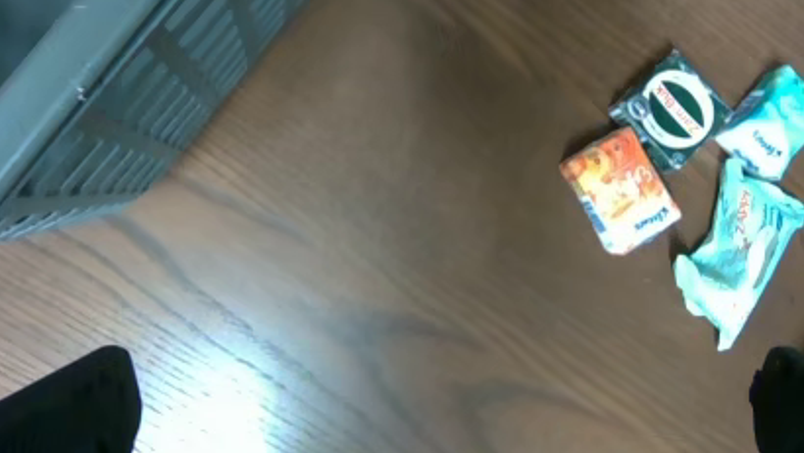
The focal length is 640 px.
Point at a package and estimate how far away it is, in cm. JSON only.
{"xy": [724, 273], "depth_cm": 44.1}
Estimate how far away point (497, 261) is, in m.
0.443
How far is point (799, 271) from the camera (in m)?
0.476
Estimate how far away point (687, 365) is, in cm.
45.4
